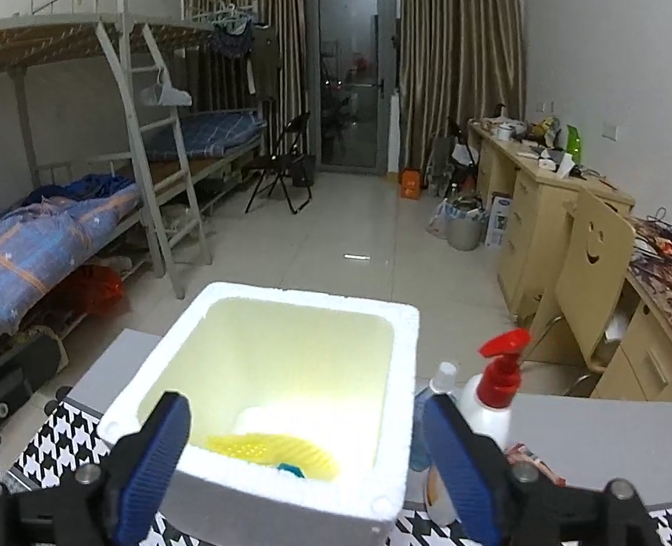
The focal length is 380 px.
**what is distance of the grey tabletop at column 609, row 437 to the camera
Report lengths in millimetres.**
336 mm

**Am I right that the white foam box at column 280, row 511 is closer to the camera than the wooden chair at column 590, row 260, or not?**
yes

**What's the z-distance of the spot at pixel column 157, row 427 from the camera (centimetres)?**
8.9 cm

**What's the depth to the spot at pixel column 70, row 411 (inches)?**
13.8 in

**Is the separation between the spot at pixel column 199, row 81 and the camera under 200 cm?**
no

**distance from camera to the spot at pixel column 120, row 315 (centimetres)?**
168.9 cm

